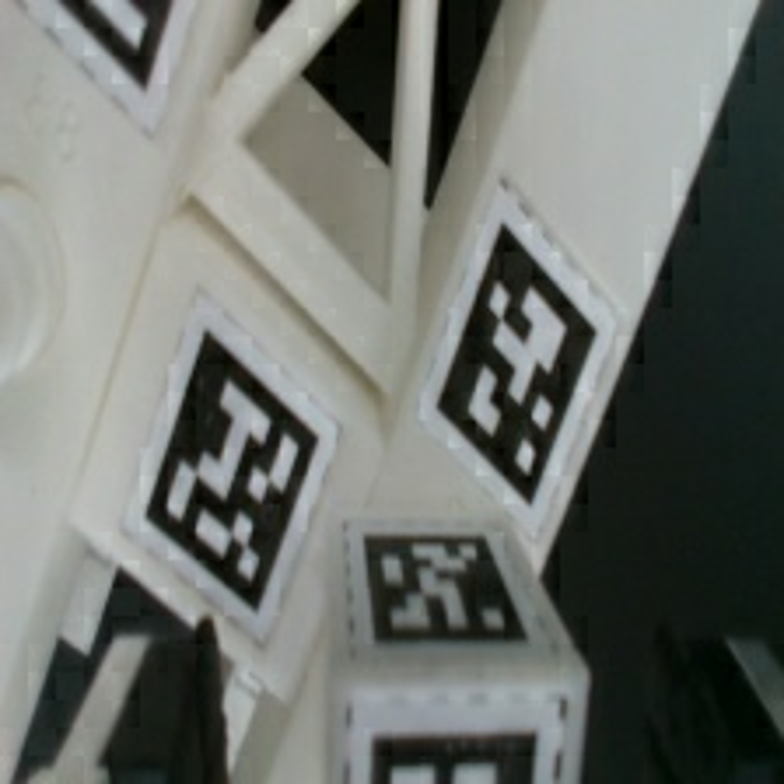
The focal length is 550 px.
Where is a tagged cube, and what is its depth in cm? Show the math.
Position in the image: (453, 663)
Endpoints: (334, 652), (575, 652)
Apparent size = 575 − 334 = 241 px
Actual size ≈ 2.9 cm
Depth = focal length × actual size / apparent size = 550 × 2.9 / 241 = 6.6 cm
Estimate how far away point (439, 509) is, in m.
0.099
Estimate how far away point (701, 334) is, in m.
0.201
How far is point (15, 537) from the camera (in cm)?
8.8
